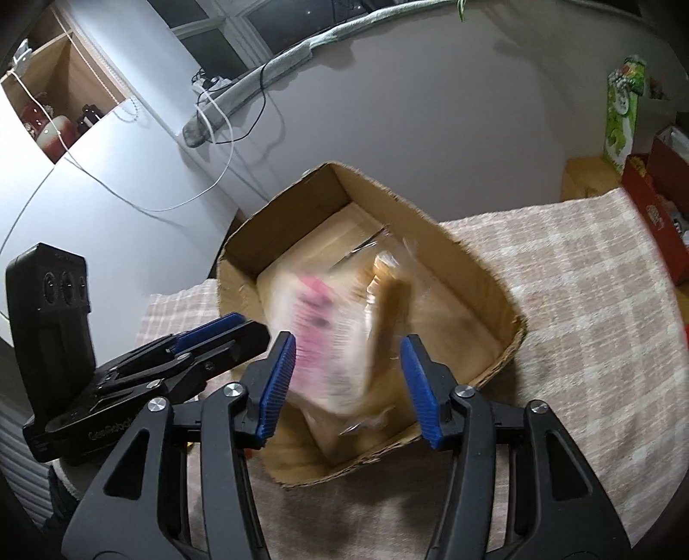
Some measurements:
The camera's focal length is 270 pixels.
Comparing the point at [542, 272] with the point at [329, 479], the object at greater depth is the point at [542, 272].
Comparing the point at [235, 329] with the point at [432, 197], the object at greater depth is the point at [432, 197].
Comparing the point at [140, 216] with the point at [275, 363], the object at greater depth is the point at [140, 216].
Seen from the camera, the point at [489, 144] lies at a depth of 50 centimeters.
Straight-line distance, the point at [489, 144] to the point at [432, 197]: 21 centimeters.
